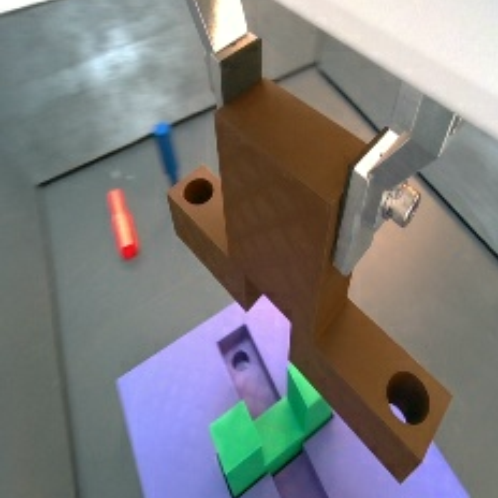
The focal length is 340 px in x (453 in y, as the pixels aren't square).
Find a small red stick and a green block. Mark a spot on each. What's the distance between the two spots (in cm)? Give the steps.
Small red stick: pixel (125, 232), depth ≈ 46.9 cm
Green block: pixel (235, 436), depth ≈ 24.7 cm
Gap in the image plane ≈ 21.6 cm
Depth gap = 46.9 - 24.7 = 22.2 cm
Straight-line distance = √(gap in the image plane² + depth gap²) = √(21.6² + 22.2²) = 31.0 cm
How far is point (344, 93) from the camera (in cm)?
64.0
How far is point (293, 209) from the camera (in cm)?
13.7
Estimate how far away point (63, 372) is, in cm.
39.2
